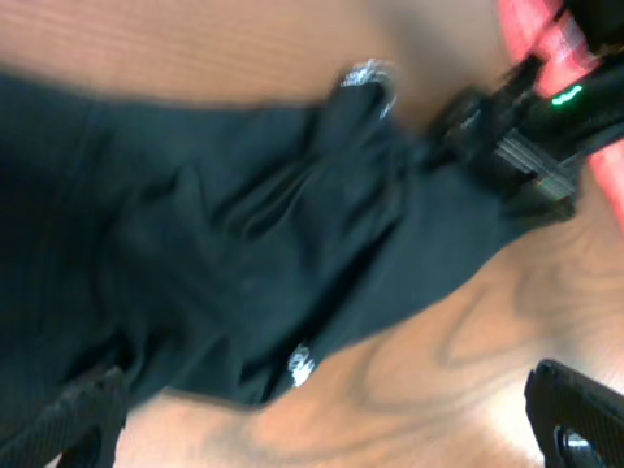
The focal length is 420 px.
From the lens, the surface at [289, 100] is about 34.6 cm away.
In the comparison between the surface at [320, 347] and the surface at [398, 69], the closer to the camera is the surface at [320, 347].
In this image, the depth of the surface at [323, 121] is roughly 33.9 cm.
The estimated depth of the surface at [493, 365] from the camera is 38.8 cm.
